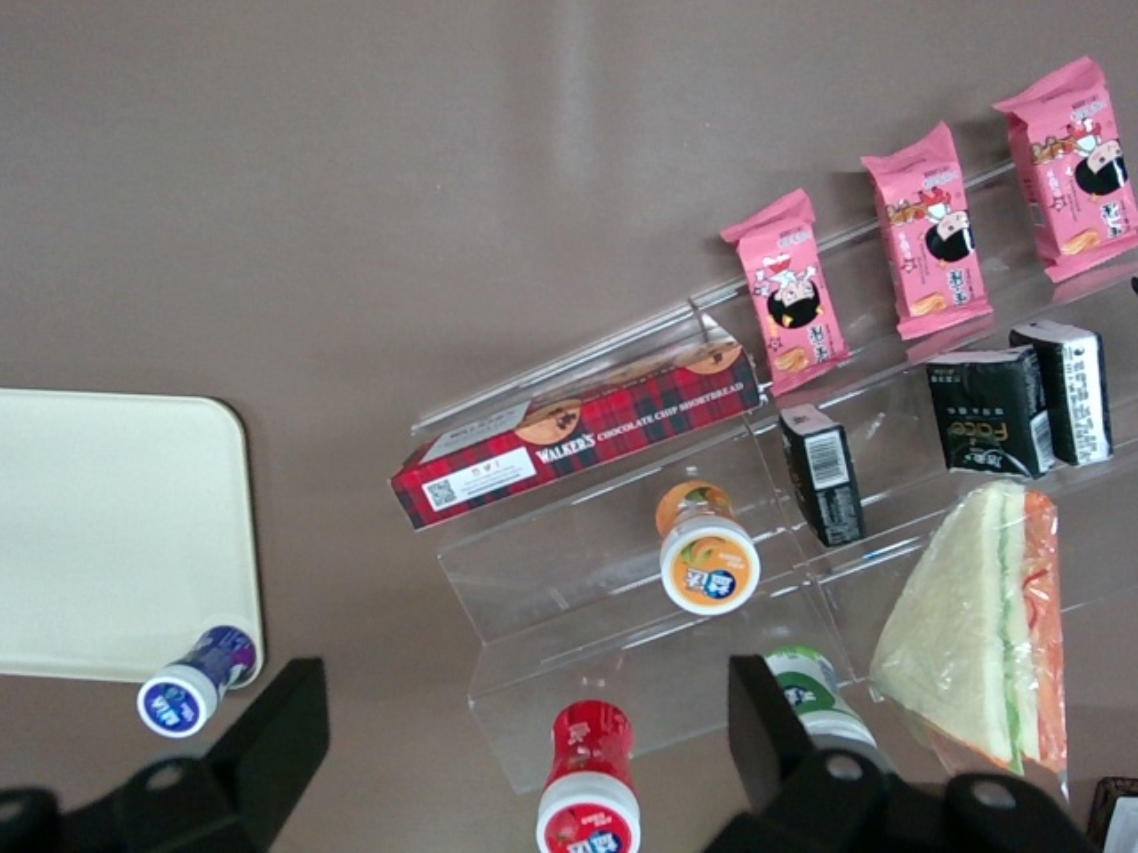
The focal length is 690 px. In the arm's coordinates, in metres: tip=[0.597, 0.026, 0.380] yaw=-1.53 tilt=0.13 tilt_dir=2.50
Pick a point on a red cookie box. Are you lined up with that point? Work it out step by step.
Red cookie box: pixel (569, 446)
Where the gripper would land: (599, 411)
Error right in the picture: about -0.019 m
Error up in the picture: about -0.022 m
Picture right, in the arm's axes = (cos(yaw), sin(yaw)) = (cos(-1.53), sin(-1.53)) = (0.041, -0.999)
Picture up, in the arm's axes = (-sin(yaw), cos(yaw)) = (0.999, 0.041)
Move = error right * picture right + error up * picture up = -0.019 * (0.041, -0.999) + (-0.022) * (0.999, 0.041) = (-0.023, 0.018) m
Goal = tip + move = (0.597, 0.026) + (-0.023, 0.018) = (0.574, 0.044) m
Distance to move = sqrt((-0.023)^2 + 0.018^2) = 0.029 m
Lined up (within 0.02 m)? 0.029 >= 0.02, so no
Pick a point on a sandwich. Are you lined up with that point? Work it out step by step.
Sandwich: pixel (987, 622)
Where the gripper would land: (599, 411)
Error right in the picture: about 0.194 m
Error up in the picture: about -0.086 m
Picture right, in the arm's axes = (cos(yaw), sin(yaw)) = (cos(-1.53), sin(-1.53)) = (0.041, -0.999)
Picture up, in the arm's axes = (-sin(yaw), cos(yaw)) = (0.999, 0.041)
Move = error right * picture right + error up * picture up = 0.194 * (0.041, -0.999) + (-0.086) * (0.999, 0.041) = (-0.078, -0.197) m
Goal = tip + move = (0.597, 0.026) + (-0.078, -0.197) = (0.519, -0.171) m
Distance to move = sqrt((-0.078)^2 + (-0.197)^2) = 0.212 m
Lined up (within 0.02 m)? 0.212 >= 0.02, so no
